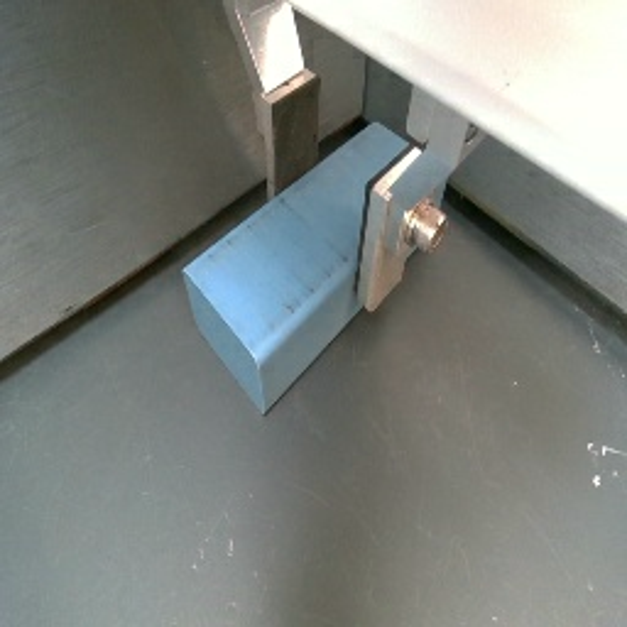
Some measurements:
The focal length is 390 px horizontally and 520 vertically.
* **camera range to the point at column 77, row 150:** 14cm
* **the point at column 608, row 540 depth estimate:** 11cm
* **depth reading for the point at column 388, row 268:** 14cm
* **distance between the point at column 111, row 525 and the point at column 77, row 150:** 10cm
* **the point at column 177, row 473 range from camera:** 12cm
* **d(the point at column 608, row 540, the point at column 273, row 99):** 15cm
* **the point at column 268, row 84 z-depth:** 14cm
